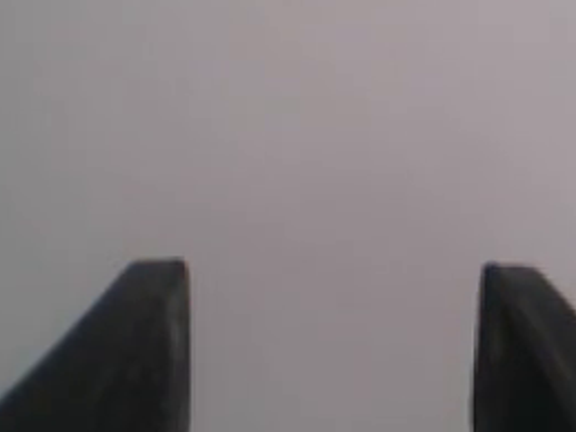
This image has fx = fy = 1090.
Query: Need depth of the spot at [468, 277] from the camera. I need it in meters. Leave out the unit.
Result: 0.250
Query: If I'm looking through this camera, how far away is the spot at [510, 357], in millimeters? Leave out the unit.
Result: 103
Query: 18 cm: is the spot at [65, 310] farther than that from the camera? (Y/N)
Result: Y.
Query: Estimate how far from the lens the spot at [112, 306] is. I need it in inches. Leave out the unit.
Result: 4.1
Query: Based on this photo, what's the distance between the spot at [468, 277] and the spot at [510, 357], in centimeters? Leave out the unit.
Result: 14.8
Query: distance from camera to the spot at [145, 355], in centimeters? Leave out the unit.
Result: 9.9
